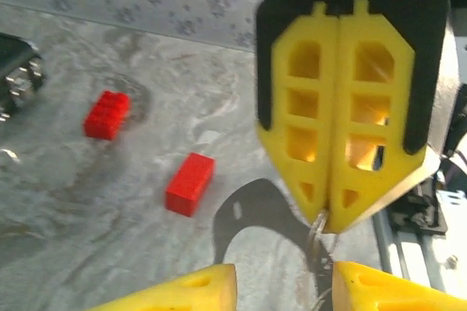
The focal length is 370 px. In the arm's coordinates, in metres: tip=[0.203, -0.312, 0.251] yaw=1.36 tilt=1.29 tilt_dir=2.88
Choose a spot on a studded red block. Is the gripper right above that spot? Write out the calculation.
Studded red block: pixel (104, 120)
Going straight down, the gripper lands: below the picture
Gap right in the picture ~ -0.170 m
Gap up in the picture ~ 0.283 m
Picture right, in the arm's axes = (cos(yaw), sin(yaw)) = (cos(1.36), sin(1.36)) = (0.209, 0.978)
Picture up, in the arm's axes = (-sin(yaw), cos(yaw)) = (-0.978, 0.209)
Move = gap right * picture right + gap up * picture up = -0.170 * (0.209, 0.978) + 0.283 * (-0.978, 0.209) = (-0.312, -0.107) m
New position = tip + move = (0.203, -0.312) + (-0.312, -0.107) = (-0.109, -0.419) m
Length of the move = sqrt((-0.312)**2 + (-0.107)**2) = 0.330 m
Lined up (within 0.02 m)? 0.330 >= 0.02, so no
